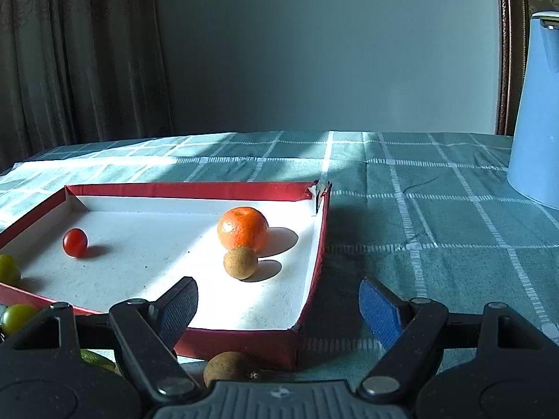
### To drag the green tomato @ (3, 268) toward the centre of the photo, which way should it be pulled, right or left?
right

### Which side of the red cherry tomato @ (76, 241) is the orange @ (242, 226) not on, right or left?
left

### If the red cherry tomato @ (76, 241) were pushed directly away from the orange @ (242, 226), would it move to the right or left in the image?
left

### Would rotating the camera to the right push the green tomato @ (3, 268) further from the centre of view?
yes

